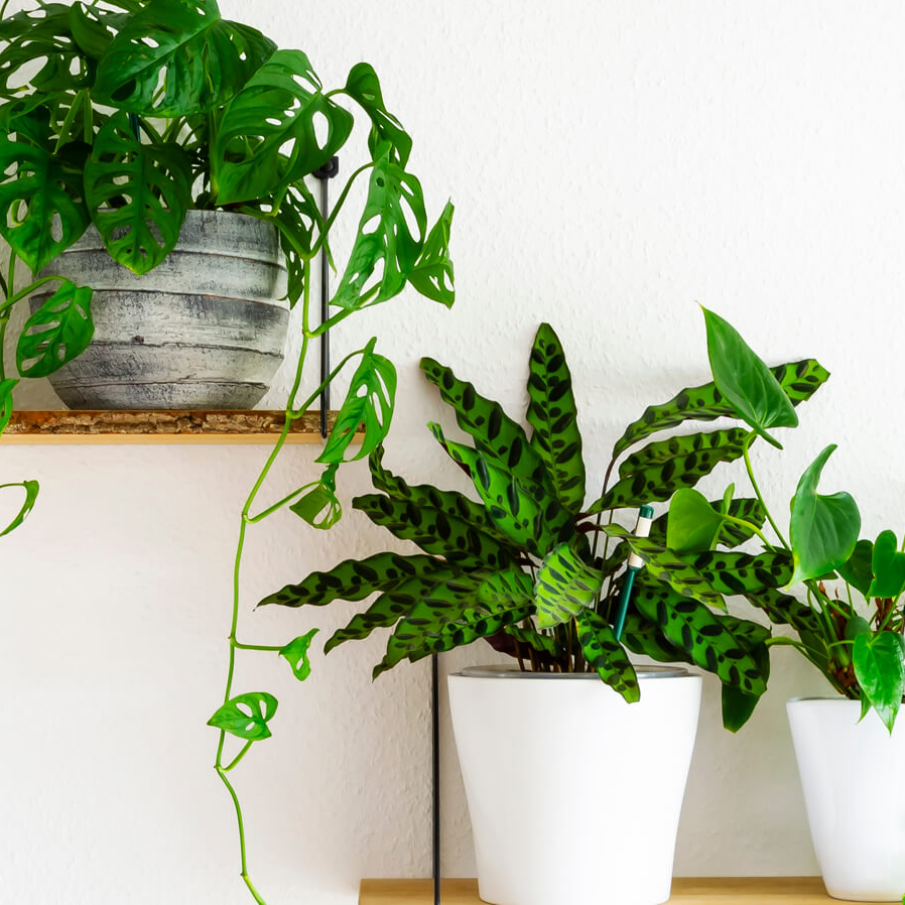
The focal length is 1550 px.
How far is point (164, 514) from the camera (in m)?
1.249
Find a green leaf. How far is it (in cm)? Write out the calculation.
Position in the image: (717, 401)
Opposite edges: (615, 442), (826, 369)
Size in pixels = sqrt((826 - 615)^2 + (442 - 369)^2) = 223 px
Actual size ≈ 16.6 cm
Distance from the camera = focal length * actual size / size in pixels = 1550 * 16.6 / 223 = 115.4 cm
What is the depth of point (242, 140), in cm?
104.7
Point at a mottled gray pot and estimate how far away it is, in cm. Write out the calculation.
Position in the image: (181, 319)
Opposite edges: (52, 376), (285, 274)
Size in pixels = sqrt((285 - 52)^2 + (376 - 274)^2) = 254 px
Actual size ≈ 17.8 cm
Distance from the camera = focal length * actual size / size in pixels = 1550 * 17.8 / 254 = 108.6 cm
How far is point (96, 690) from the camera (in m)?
1.245
